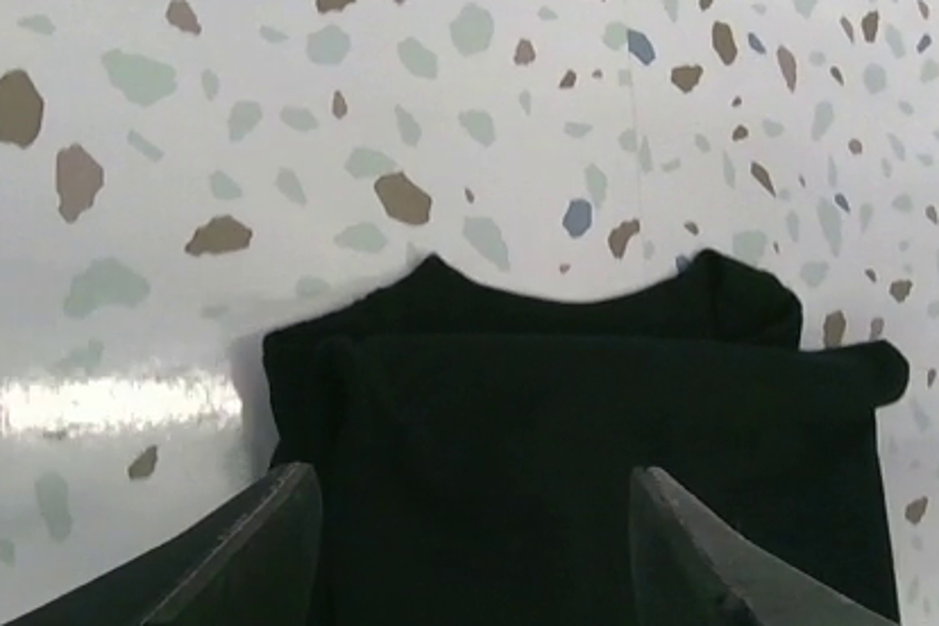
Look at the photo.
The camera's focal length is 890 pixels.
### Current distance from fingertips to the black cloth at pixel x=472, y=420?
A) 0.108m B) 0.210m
A)

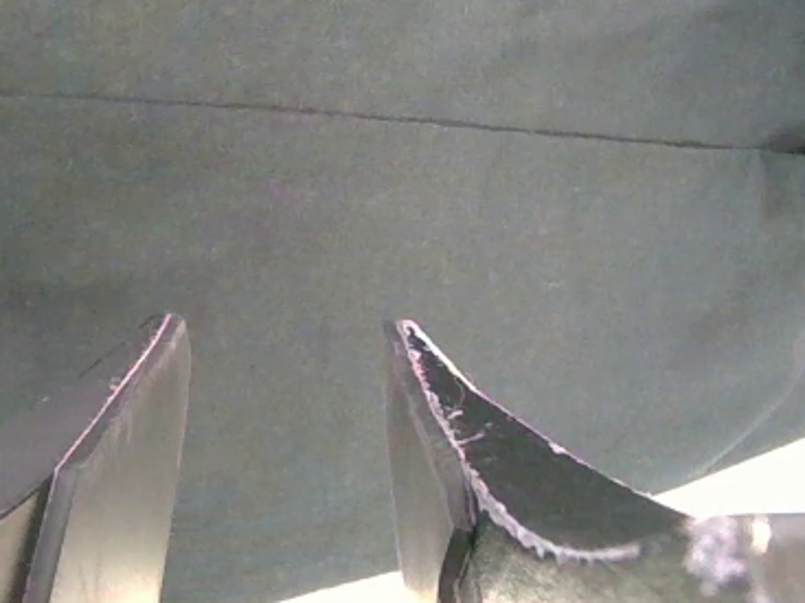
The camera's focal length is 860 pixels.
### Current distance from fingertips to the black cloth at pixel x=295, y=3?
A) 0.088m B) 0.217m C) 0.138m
A)

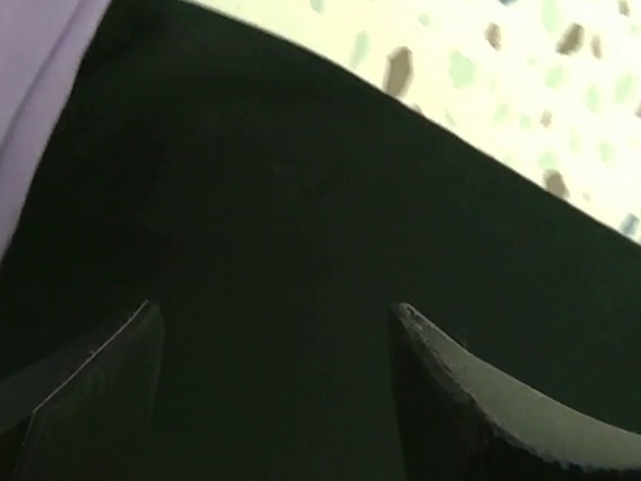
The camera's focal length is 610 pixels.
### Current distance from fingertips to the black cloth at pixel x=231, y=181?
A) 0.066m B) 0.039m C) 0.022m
A)

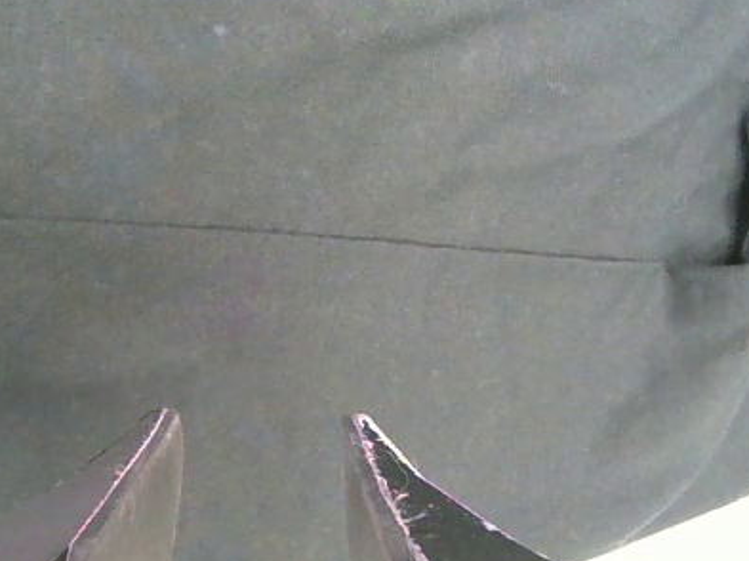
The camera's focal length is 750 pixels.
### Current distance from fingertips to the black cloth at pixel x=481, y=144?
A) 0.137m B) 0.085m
A)

